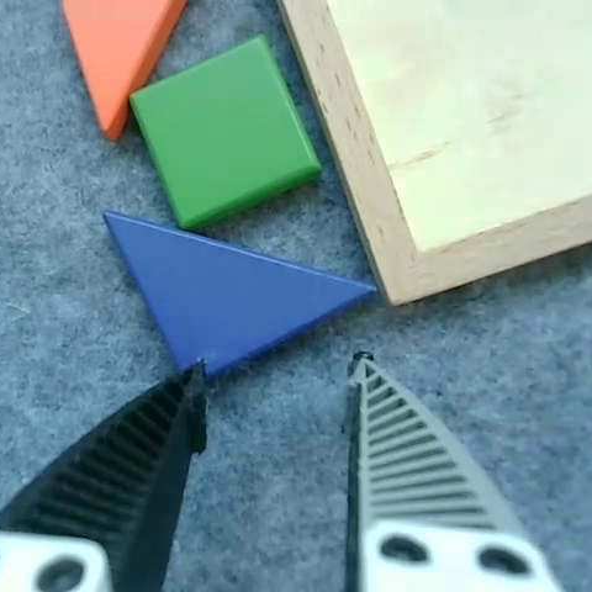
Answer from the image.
Query: Suppose someone pokes the orange parallelogram so it slides left in the picture; does it go away from the centre or toward the centre of the frame?
Result: away from the centre
Query: If the orange parallelogram and the green square swapped places, would the orange parallelogram end up farther right in the picture?
Result: yes
Query: To crop the green square out of the photo while keeping the blue triangle, which edge should you trim from: top or bottom?
Result: top
